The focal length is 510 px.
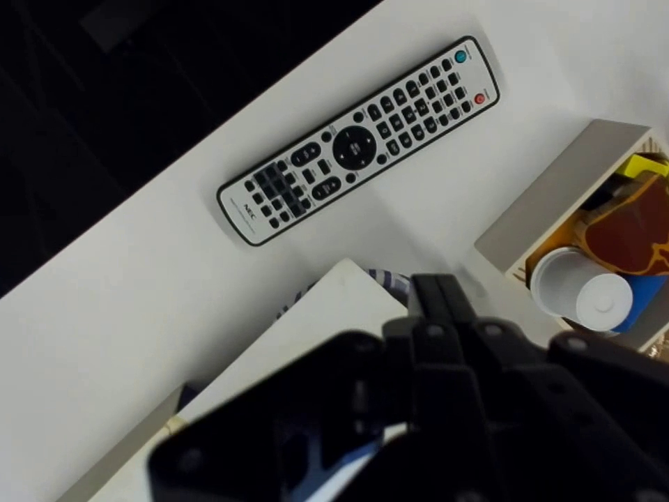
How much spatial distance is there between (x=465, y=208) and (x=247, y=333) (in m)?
0.198

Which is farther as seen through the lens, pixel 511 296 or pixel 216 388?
pixel 511 296

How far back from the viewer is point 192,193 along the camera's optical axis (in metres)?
0.366

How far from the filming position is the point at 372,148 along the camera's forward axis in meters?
0.351

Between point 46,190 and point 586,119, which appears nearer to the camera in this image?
point 586,119

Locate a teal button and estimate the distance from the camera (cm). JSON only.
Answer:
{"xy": [460, 55], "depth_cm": 33.8}

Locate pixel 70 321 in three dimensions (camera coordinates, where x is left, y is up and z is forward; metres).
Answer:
(0.200, -0.054, 0.388)

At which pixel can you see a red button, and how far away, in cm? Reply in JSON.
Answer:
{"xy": [480, 99], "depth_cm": 34.8}

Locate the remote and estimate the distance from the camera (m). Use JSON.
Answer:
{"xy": [397, 111], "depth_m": 0.346}

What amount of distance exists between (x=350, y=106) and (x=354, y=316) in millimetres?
147

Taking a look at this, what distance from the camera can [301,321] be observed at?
13.77 inches

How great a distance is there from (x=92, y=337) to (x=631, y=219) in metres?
0.395

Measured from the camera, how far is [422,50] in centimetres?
35.4

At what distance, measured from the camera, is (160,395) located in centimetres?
41.6

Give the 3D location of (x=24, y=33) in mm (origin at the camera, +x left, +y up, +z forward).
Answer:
(559, 391, 927)

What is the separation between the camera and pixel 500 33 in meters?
0.356

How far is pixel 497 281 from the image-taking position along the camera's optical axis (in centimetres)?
41.6

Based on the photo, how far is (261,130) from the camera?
1.173ft

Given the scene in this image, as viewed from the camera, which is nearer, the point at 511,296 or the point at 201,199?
the point at 201,199

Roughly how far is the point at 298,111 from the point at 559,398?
298 mm
